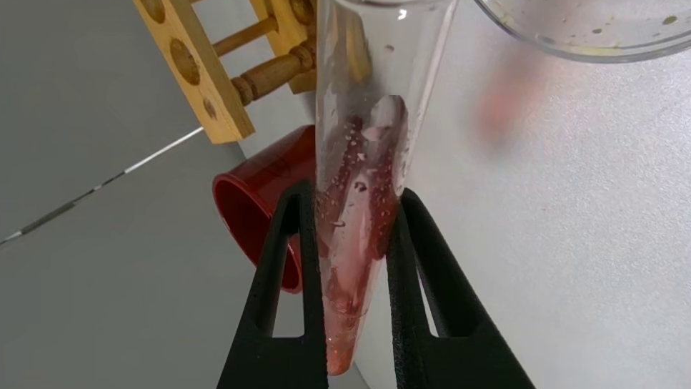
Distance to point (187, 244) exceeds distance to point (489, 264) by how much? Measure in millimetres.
My estimate is 150 millimetres.
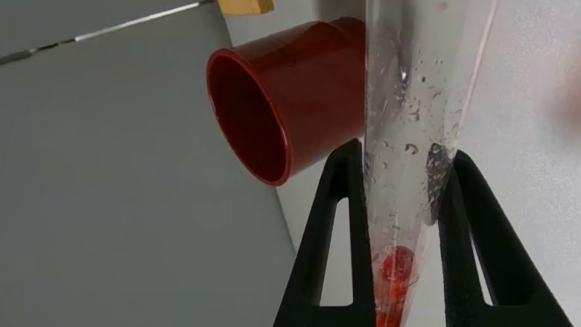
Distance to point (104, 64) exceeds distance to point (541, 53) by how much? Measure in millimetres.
My estimate is 203 millimetres.
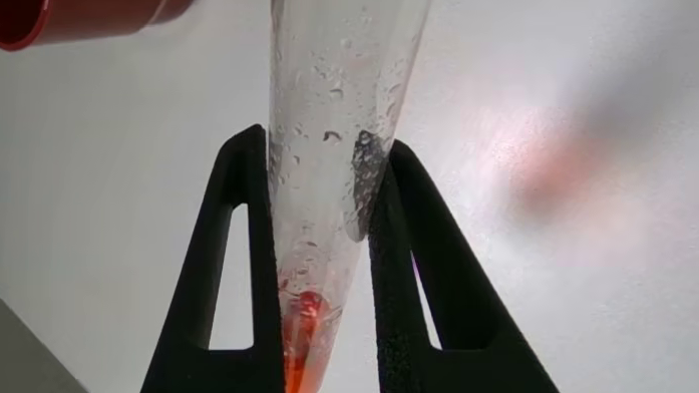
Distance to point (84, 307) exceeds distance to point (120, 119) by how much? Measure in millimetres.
My estimate is 80 millimetres.
